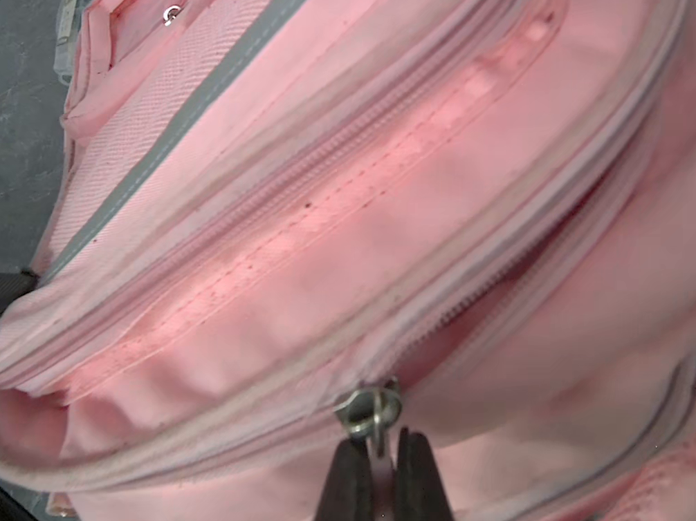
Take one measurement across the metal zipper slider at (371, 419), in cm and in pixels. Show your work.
True span ≈ 1.3 cm
Edges: (362, 387), (383, 458)
Apparent span = √((383 − 362)² + (458 − 387)²) = 74 px
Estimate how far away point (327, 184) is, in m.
0.111
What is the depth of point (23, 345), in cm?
14.4
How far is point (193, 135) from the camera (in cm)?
14.7
